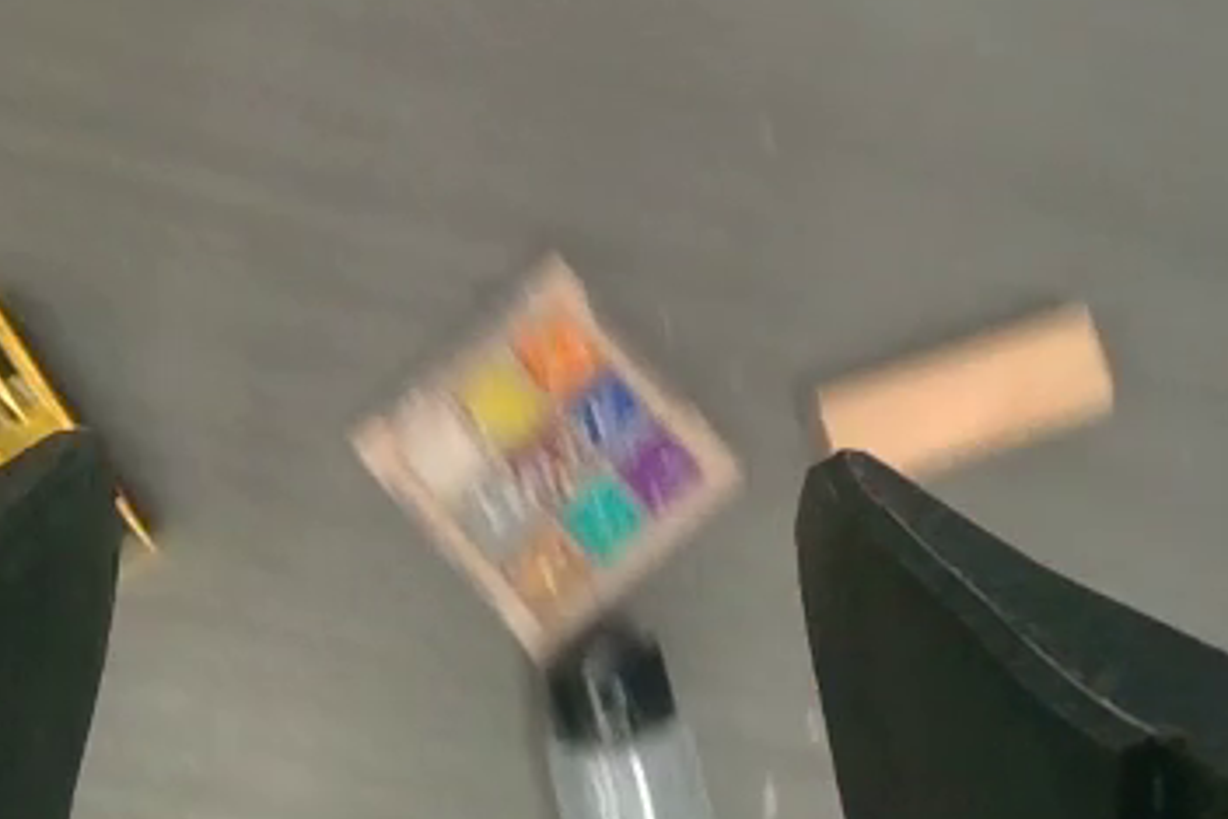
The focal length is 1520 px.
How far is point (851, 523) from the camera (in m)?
0.13
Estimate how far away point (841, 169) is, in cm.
39.8
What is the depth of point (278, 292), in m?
0.39
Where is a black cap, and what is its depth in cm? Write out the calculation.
Location: (607, 684)
Edge pixels: (549, 702), (667, 669)
Size in the image = sqrt((667 - 549)^2 + (702 - 669)^2) = 123 px
Real size ≈ 2.9 cm
Distance = focal length * real size / size in the image = 1520 * 2.9 / 123 = 35.8 cm
